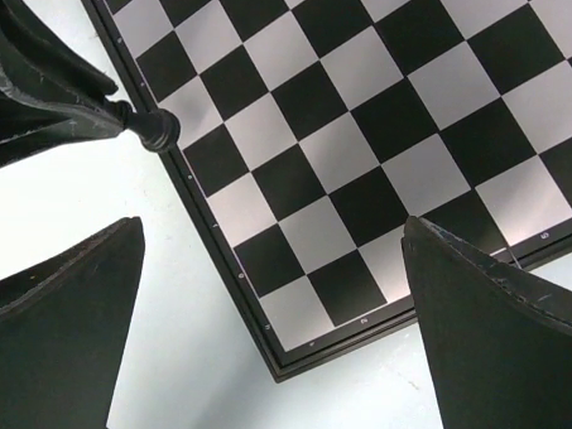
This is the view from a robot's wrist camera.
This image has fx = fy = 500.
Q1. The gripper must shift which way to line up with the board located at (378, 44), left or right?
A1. From what I can see, right.

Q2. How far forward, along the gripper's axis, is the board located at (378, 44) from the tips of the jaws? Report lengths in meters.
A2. 0.148 m along the approach axis.

